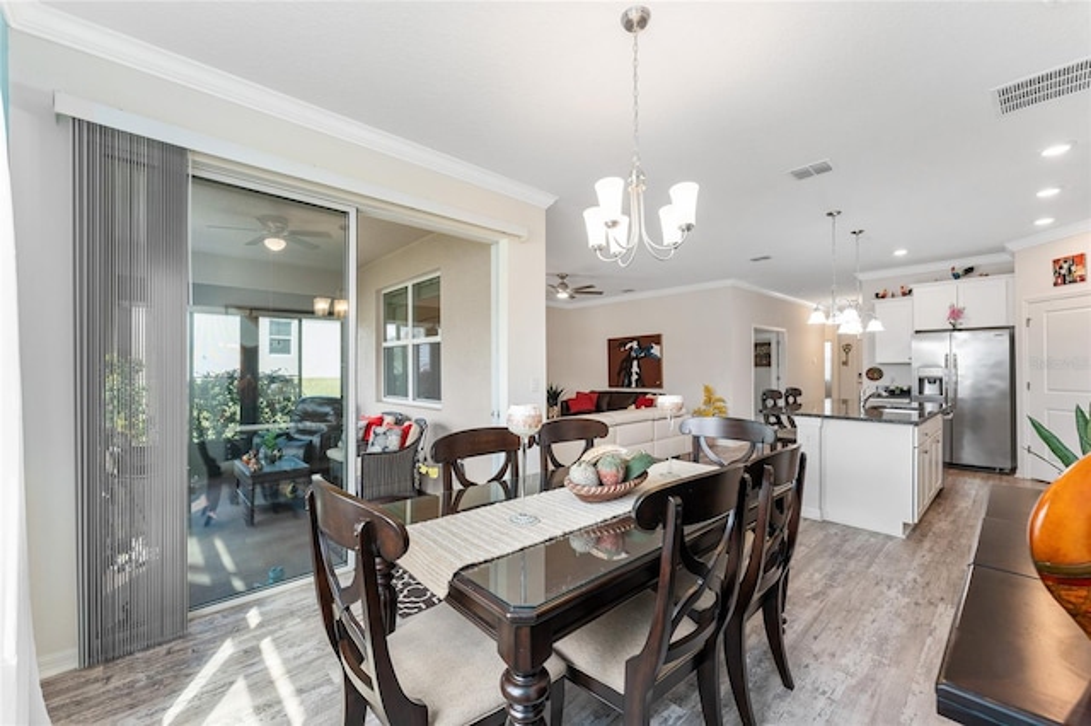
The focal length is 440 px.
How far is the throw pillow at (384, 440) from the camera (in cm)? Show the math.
Opposite edges: (367, 442), (401, 441)
Real size: about 32.7 cm
Apparent size = sqrt((401 - 367)^2 + (442 - 441)^2) = 34 px
Distance from the camera = focal length * real size / apparent size = 440 * 32.7 / 34 = 423.2 cm
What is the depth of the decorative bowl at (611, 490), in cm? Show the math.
Opposite edges: (565, 486), (646, 480)
Real size: about 30.9 cm
Apparent size = sqrt((646 - 565)^2 + (486 - 480)^2) = 81 px
Distance from the camera = focal length * real size / apparent size = 440 * 30.9 / 81 = 167.9 cm
